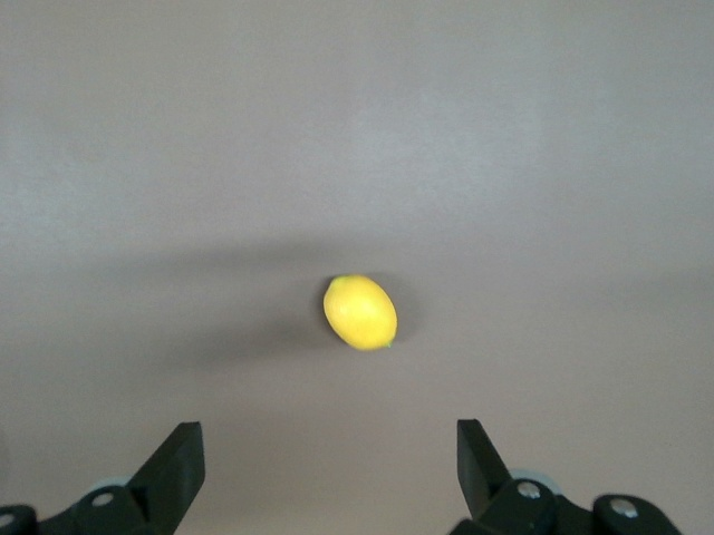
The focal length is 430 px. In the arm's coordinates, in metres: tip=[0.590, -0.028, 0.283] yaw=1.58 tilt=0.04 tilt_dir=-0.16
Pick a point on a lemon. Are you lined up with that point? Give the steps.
Lemon: at (360, 313)
Where the gripper would land: (347, 291)
Error right in the image ≈ 0.013 m
Error up in the image ≈ -0.020 m
Image right, in the arm's axes = (cos(yaw), sin(yaw)) = (cos(1.58), sin(1.58)) = (-0.009, 1.000)
Image up, in the arm's axes = (-sin(yaw), cos(yaw)) = (-1.000, -0.009)
Move = error right × image right + error up × image up = 0.013 × (-0.009, 1.000) + (-0.020) × (-1.000, -0.009) = (0.020, 0.013) m
New position = tip + move = (0.590, -0.028) + (0.020, 0.013) = (0.610, -0.015) m
Distance to move = √(0.020² + 0.013²) = 0.024 m
Lined up (within 0.02 m)? 0.024 ≥ 0.02, so no
